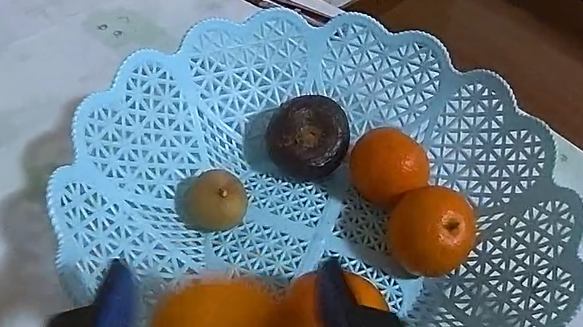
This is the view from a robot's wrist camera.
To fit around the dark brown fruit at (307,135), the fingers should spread 4.1cm.
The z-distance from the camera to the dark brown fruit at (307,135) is 23.0cm.
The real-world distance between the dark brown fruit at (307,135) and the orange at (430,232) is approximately 7.5cm.
